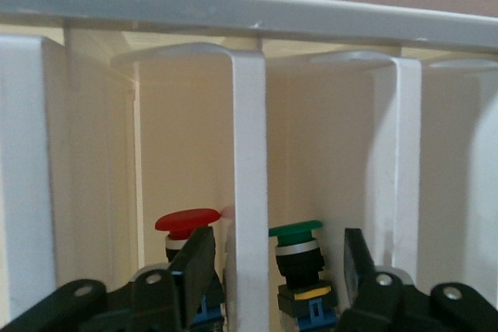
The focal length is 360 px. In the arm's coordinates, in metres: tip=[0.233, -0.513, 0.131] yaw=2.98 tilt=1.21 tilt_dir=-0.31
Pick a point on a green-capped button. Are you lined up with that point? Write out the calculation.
Green-capped button: at (297, 240)
Where the gripper would land if lowered vertically: (459, 231)
Error right in the image ≈ -0.060 m
Error up in the image ≈ -0.011 m
Image right, in the arm's axes = (cos(yaw), sin(yaw)) = (cos(2.98), sin(2.98)) = (-0.987, 0.161)
Image up, in the arm's axes = (-sin(yaw), cos(yaw)) = (-0.161, -0.987)
Move = error right × image right + error up × image up = -0.060 × (-0.987, 0.161) + (-0.011) × (-0.161, -0.987) = (0.061, 0.001) m
Target = tip + move = (0.233, -0.513) + (0.061, 0.001) = (0.294, -0.512) m
Distance to move = √(0.061² + 0.001²) = 0.061 m
Lined up (within 0.02 m)? 0.061 ≥ 0.02, so no
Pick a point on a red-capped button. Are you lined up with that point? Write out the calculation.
Red-capped button: at (188, 222)
Where the gripper would land if lowered vertically: (459, 231)
Error right in the image ≈ -0.050 m
Error up in the image ≈ 0.009 m
Image right, in the arm's axes = (cos(yaw), sin(yaw)) = (cos(2.98), sin(2.98)) = (-0.987, 0.161)
Image up, in the arm's axes = (-sin(yaw), cos(yaw)) = (-0.161, -0.987)
Move = error right × image right + error up × image up = -0.050 × (-0.987, 0.161) + 0.009 × (-0.161, -0.987) = (0.048, -0.017) m
Target = tip + move = (0.233, -0.513) + (0.048, -0.017) = (0.281, -0.530) m
Distance to move = √(0.048² + (-0.017)²) = 0.051 m
Lined up (within 0.02 m)? 0.051 ≥ 0.02, so no
